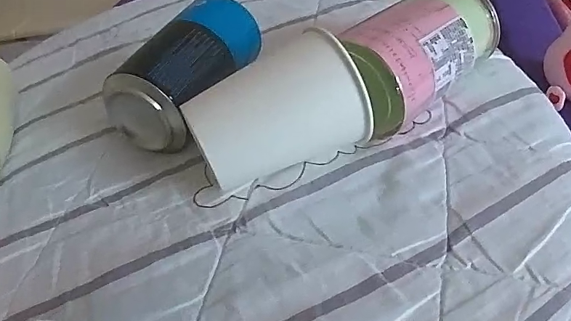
The true width of the white paper cup at (299, 104) is 2.3 in.
End to end, the white paper cup at (299, 104) spans about 3.5 in.
The depth of the white paper cup at (299, 104) is 8.5 in.
